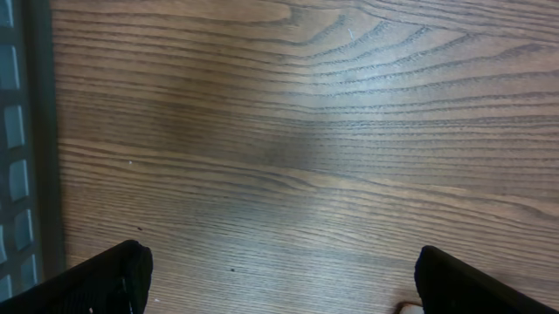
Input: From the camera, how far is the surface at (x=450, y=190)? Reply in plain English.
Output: The camera is 23.7 cm from the surface at (x=450, y=190).
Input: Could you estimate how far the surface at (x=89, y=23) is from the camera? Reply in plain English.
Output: About 21.0 cm from the camera.
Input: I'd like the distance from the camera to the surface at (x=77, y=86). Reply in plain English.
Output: The camera is 22.2 cm from the surface at (x=77, y=86).
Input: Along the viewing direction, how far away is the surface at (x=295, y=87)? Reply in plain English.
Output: It's roughly 21.9 cm from the lens.
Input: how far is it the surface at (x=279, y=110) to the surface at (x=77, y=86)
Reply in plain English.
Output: The distance is about 16.0 cm.
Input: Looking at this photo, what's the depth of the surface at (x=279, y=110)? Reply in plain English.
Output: I'd estimate 22.3 cm.
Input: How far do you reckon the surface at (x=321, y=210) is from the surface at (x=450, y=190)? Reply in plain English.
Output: ~10.9 cm
